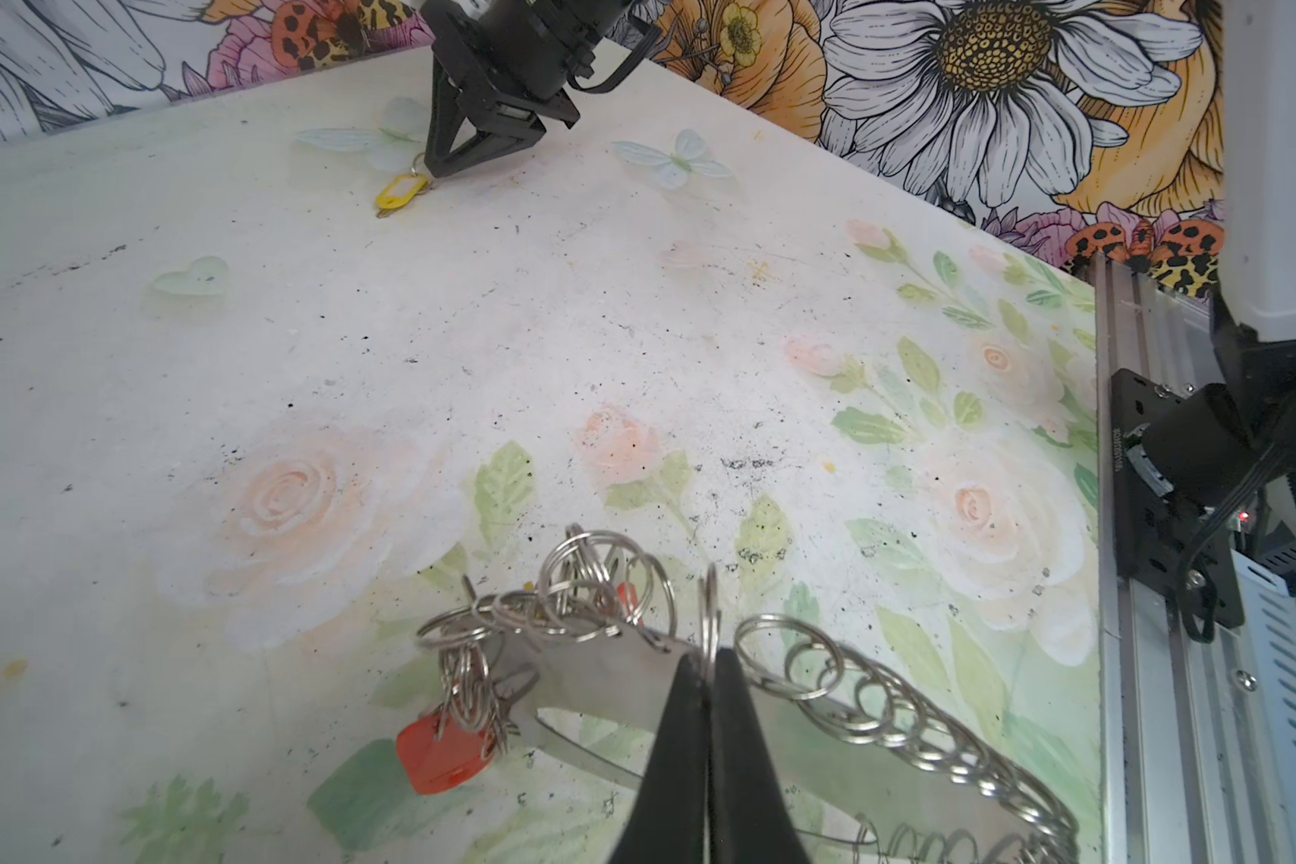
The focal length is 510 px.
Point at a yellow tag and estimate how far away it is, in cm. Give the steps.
Location: (407, 186)
Opposite edges: (379, 208), (422, 174)
Size in the image = √((422 − 379)² + (208 − 174)²) = 55 px
Real size ≈ 4.3 cm
Depth = focal length × real size ÷ size in the image = 510 × 4.3 ÷ 55 = 39.9 cm
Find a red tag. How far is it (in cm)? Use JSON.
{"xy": [442, 761], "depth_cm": 18.8}
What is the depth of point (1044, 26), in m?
0.504
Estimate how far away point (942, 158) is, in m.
0.612
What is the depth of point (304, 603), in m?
0.211
